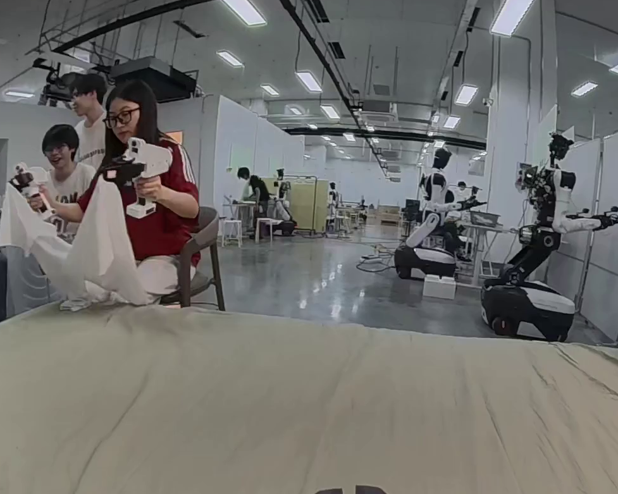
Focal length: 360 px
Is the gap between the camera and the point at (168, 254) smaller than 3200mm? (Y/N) Y
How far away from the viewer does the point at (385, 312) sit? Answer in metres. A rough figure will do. 2.80
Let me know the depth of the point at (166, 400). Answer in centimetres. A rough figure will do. 52
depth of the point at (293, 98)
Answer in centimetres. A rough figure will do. 770
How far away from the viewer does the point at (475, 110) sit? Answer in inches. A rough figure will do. 262
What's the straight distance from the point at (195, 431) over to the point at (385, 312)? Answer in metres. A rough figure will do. 2.50
